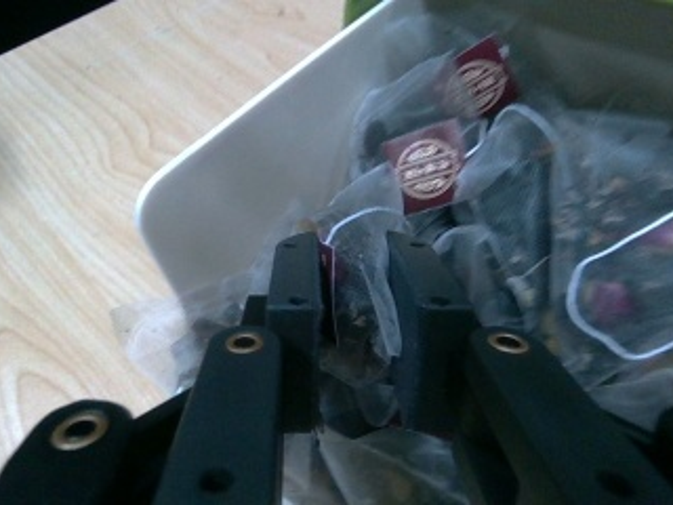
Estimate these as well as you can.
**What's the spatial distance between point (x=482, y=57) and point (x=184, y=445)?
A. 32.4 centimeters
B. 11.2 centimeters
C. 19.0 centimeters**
B.

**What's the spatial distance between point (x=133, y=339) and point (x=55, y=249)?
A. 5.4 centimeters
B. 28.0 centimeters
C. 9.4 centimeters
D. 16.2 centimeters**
D.

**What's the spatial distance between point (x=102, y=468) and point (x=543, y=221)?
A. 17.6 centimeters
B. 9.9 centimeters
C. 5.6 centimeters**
B.

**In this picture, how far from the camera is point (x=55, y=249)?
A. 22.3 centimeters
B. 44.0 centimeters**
A.

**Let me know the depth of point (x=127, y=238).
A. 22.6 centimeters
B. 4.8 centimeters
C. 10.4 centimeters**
A.

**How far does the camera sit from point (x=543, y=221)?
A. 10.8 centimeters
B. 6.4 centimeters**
A.

